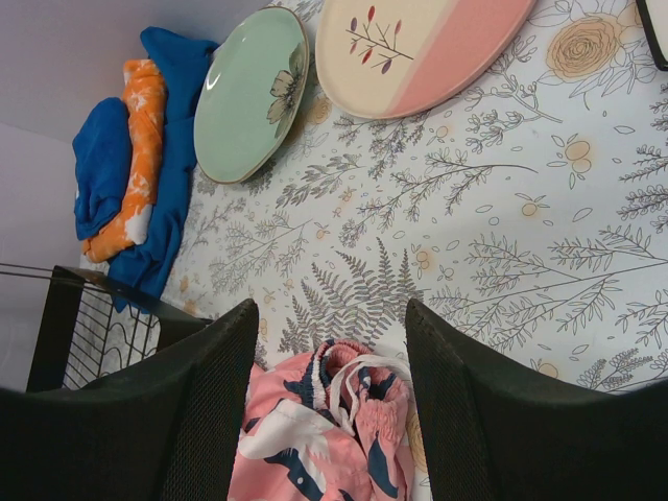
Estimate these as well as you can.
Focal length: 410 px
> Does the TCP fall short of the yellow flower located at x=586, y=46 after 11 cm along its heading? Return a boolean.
true
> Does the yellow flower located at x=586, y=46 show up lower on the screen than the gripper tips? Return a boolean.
False.
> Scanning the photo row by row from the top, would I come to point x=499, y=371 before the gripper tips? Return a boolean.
False.
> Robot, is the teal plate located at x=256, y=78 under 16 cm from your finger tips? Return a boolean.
false
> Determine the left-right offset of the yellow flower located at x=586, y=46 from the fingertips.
Close to 15.2 cm right.
